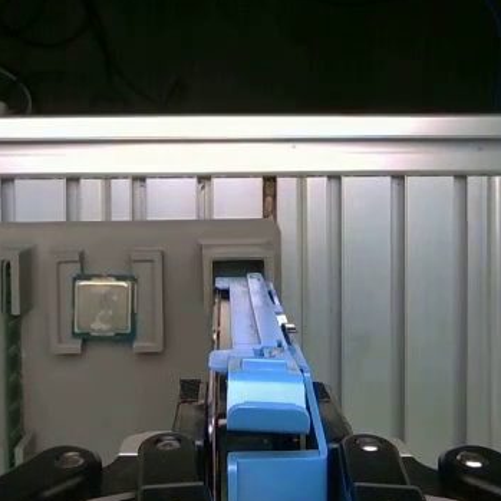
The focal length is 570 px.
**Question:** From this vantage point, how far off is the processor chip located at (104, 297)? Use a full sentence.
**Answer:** Looking through the camera, the processor chip located at (104, 297) is about 12.7 inches away.

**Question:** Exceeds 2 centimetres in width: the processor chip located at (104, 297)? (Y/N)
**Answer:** Y.

